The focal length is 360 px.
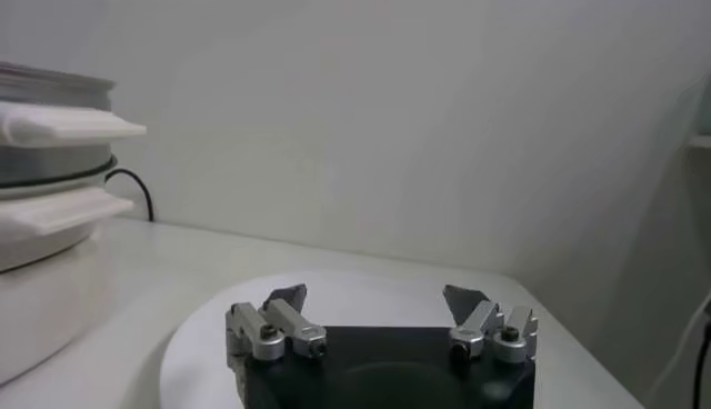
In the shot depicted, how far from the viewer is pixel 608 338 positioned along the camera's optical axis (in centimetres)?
66.3

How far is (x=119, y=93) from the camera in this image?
56.9 cm

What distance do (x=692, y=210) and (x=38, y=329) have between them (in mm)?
862

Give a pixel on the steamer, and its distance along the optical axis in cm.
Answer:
[44, 96], 24.0 cm

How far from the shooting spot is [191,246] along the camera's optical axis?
0.540 meters

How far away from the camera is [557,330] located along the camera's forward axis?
469 millimetres

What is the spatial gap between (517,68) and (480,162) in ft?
0.488

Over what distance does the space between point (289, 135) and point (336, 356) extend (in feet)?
1.554

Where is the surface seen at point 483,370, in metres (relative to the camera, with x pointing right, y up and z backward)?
(0.047, -0.062, -0.136)

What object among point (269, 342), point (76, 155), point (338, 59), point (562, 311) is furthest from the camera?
point (562, 311)

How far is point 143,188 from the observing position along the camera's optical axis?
1.956 feet

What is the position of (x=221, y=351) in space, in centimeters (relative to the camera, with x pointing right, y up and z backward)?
(-11.7, -12.3, -30.7)

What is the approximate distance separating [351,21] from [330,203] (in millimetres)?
277

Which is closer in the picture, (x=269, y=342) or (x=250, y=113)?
(x=269, y=342)

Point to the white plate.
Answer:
(199,346)

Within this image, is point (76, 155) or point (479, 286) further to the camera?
point (479, 286)

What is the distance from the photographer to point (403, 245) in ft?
2.024

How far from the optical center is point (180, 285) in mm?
430

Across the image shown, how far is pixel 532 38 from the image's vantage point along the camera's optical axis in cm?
53.1
